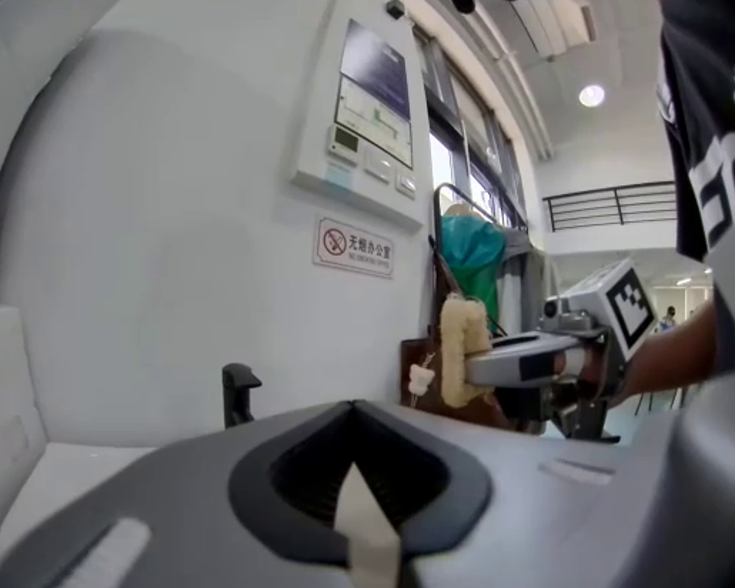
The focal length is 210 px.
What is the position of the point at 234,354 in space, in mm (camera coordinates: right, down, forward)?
(-247, 114, 351)

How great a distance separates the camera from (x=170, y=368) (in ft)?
0.894

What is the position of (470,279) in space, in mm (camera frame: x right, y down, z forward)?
(368, -54, 748)

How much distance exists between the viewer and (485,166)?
1939 mm

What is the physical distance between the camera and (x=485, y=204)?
2.123 metres

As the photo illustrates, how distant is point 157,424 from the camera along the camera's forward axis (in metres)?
0.243

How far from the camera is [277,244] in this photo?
41.3cm

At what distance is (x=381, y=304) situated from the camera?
0.601m

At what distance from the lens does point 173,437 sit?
0.257m

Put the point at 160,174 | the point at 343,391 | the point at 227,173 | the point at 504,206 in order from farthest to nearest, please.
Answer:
the point at 504,206
the point at 343,391
the point at 227,173
the point at 160,174

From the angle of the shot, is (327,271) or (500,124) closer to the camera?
(327,271)

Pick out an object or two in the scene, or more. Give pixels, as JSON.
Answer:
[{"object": "round ceiling lamp", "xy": [592, 97]}]

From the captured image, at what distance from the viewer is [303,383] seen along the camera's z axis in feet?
1.448

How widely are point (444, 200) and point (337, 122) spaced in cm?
49.6

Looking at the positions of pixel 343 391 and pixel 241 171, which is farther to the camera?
pixel 343 391

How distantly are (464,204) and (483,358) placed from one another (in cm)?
83.7

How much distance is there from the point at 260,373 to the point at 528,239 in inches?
35.64

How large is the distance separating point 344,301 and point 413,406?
0.356 m
